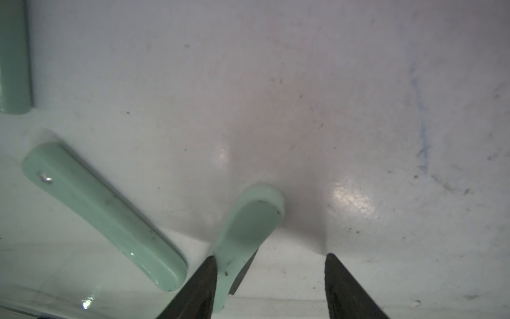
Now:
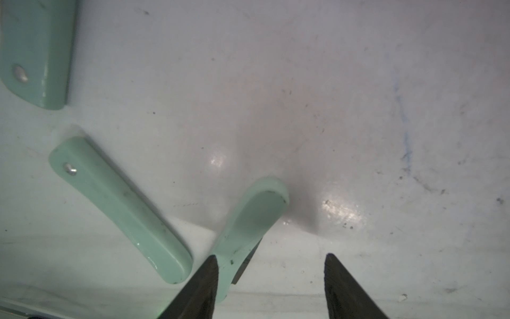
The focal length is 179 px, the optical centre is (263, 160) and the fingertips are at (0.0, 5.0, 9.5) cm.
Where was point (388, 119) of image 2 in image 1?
[401, 108]
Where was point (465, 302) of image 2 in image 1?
[487, 309]
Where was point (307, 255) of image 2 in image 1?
[309, 261]
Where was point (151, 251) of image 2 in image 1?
[141, 260]
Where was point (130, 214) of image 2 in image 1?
[114, 223]
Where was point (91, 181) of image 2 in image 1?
[68, 190]
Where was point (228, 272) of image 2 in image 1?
[223, 283]
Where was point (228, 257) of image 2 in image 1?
[222, 269]
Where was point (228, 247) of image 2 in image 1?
[221, 258]
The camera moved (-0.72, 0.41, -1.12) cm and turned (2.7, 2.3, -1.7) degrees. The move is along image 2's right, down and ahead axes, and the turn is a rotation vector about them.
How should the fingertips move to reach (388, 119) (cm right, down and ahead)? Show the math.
Same point in image 1: (401, 108)
Lens distortion: small
Without the rotation = (401, 108) rotated by (-2.7, -2.3, 1.7) degrees = (390, 122)
Parallax in y = 122 - 119 = 3 px, too small to triangulate
Depth ≈ 8.0 cm
Right of the camera = (x - centre x) × depth / focal length = (388 - 263) × 8.0 / 179 = 5.6 cm
Down from the camera = (y - centre y) × depth / focal length = (119 - 160) × 8.0 / 179 = -1.8 cm
From the fingertips = (right, down, depth) - fingertips = (5.6, -1.8, 8.0) - (0.0, 5.0, 9.5) = (5.6, -6.8, -1.5) cm
Is that point where the fingertips would close? no
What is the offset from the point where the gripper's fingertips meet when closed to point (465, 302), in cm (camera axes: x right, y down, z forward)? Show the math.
Same point in image 1: (487, 309)
Lens distortion: small
Without the rotation = (487, 309) rotated by (-2.7, -2.3, 1.7) degrees = (474, 323)
Parallax in y = 323 - 302 = 21 px
Pixels from centre = 323 - 160 = 163 px
Depth = (focal length × move down - pixels from centre × move ahead) / parallax = (179 × 0.41 - 163 × (-1.12)) / 21 = (73.39 - (-182.56)) / 21 = 255.95 / 21 = 12.2 cm
Right of the camera ≈ 13.8 cm
Down from the camera ≈ 9.2 cm
From the fingertips = (right, down, depth) - fingertips = (13.8, 9.2, 12.2) - (0.0, 5.0, 9.5) = (13.8, 4.2, 2.7) cm
Is that point where the fingertips would close? no
